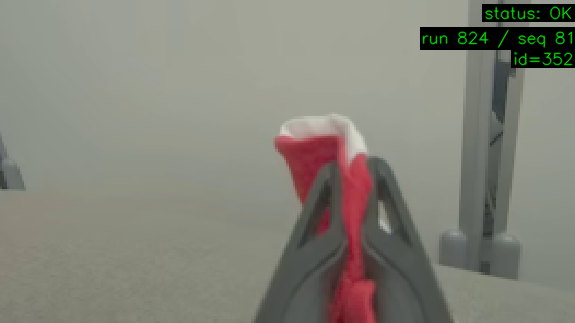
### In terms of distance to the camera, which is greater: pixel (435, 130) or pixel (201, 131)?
pixel (201, 131)

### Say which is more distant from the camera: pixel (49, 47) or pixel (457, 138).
pixel (49, 47)

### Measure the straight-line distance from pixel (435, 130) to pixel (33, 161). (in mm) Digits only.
870

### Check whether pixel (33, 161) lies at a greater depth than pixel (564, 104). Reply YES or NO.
YES.

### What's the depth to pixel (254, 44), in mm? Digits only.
711

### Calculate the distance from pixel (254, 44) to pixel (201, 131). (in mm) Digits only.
193

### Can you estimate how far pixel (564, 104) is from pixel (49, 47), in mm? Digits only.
883

